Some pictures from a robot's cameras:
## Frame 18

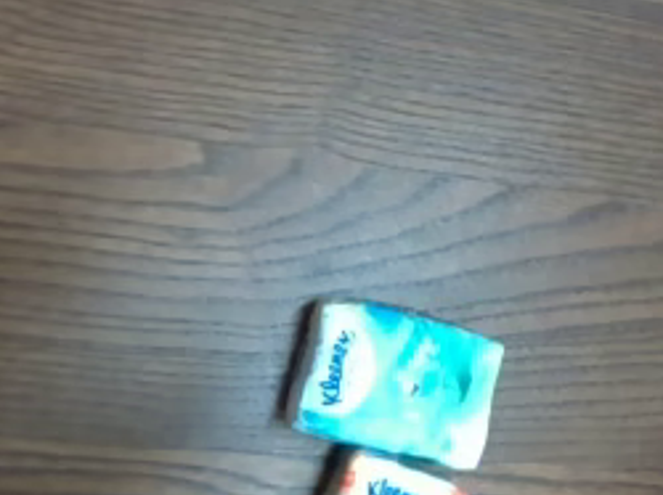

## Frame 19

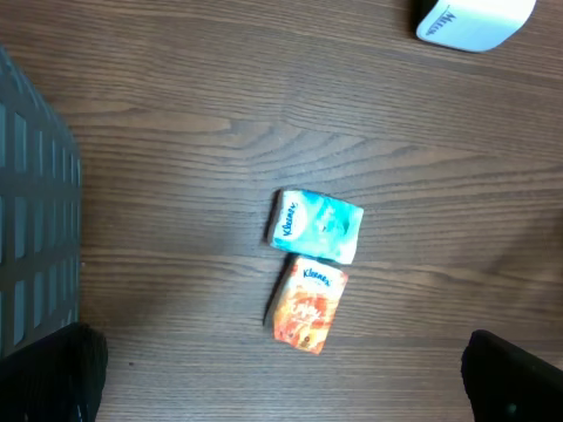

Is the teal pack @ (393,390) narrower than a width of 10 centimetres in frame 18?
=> Yes
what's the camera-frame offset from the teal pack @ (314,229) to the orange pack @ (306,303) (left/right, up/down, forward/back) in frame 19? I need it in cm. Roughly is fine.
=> left by 1 / down by 6 / forward by 0
